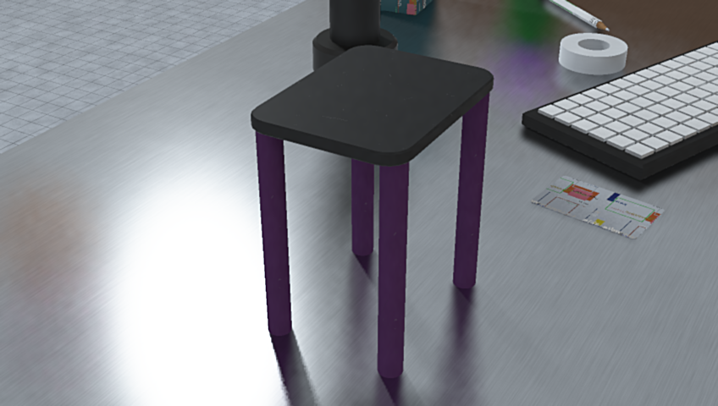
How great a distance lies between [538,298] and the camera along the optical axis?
622 mm

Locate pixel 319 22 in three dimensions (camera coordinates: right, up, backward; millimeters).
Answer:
(-44, 204, -1077)

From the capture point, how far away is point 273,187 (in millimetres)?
535

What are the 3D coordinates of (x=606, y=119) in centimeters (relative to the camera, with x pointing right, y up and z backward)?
(21.2, 7.1, -81.6)

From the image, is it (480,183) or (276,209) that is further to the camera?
(480,183)

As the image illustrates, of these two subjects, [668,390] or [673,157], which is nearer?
[668,390]

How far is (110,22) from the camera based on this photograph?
3.42 metres

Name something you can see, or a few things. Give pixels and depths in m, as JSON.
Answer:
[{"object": "card", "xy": [599, 207], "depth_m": 0.720}]

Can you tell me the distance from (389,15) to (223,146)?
1.194ft

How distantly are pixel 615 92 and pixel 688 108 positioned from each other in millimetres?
67

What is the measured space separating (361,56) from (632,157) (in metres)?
0.28

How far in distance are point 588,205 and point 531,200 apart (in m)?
0.04

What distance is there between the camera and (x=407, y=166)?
48.8 centimetres

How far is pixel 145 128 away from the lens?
2.761ft

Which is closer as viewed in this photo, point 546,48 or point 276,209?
point 276,209

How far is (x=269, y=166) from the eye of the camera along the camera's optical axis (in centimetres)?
52.8

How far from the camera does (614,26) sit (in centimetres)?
106.4

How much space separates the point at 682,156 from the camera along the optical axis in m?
0.78
